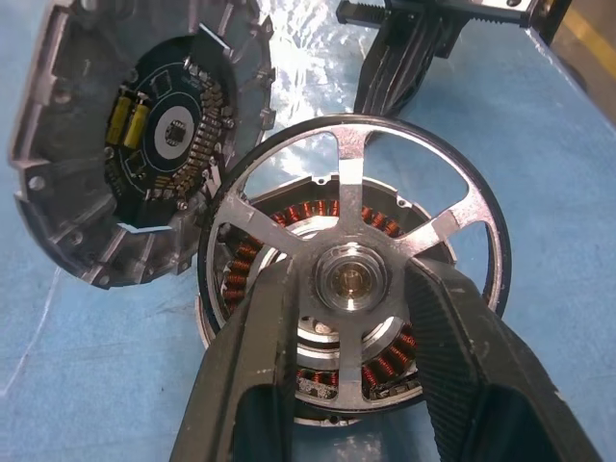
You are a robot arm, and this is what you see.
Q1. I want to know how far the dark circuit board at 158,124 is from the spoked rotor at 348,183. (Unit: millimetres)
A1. About 52 millimetres.

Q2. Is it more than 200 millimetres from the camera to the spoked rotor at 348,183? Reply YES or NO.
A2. NO.

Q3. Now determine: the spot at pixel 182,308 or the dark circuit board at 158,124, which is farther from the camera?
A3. The spot at pixel 182,308.

